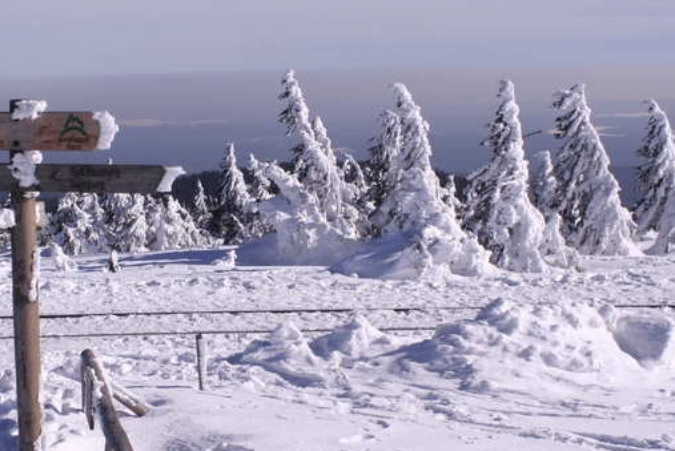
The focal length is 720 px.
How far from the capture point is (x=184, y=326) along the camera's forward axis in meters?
16.0

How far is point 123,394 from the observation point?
8.90 meters

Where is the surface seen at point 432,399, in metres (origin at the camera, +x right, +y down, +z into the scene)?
(1.36, 2.54, 10.59)

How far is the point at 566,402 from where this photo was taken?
10.6 m

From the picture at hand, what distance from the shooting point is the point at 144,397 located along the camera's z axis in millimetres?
10158

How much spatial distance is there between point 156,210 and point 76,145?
47.1 metres

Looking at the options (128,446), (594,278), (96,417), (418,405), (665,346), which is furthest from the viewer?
(594,278)

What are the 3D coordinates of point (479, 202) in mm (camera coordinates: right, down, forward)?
(6033, -940, 31958)

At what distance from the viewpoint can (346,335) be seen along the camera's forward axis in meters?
13.0

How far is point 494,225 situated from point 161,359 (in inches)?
730

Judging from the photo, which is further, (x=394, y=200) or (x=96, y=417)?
(x=394, y=200)

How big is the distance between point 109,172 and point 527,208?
25.0 metres

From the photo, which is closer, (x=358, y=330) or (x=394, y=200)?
(x=358, y=330)

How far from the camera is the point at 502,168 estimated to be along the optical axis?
29.9 metres

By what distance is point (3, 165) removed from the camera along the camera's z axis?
15.9 feet

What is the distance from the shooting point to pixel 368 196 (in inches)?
1788

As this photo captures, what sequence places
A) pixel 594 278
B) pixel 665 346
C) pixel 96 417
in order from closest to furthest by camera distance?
pixel 96 417 < pixel 665 346 < pixel 594 278

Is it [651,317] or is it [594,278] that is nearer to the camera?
[651,317]

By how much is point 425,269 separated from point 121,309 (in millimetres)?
9093

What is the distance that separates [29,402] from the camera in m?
5.04

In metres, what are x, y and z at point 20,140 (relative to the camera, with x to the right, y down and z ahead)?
(-2.21, -0.60, 4.86)

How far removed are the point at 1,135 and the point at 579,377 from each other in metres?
9.57

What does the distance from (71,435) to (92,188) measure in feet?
15.1
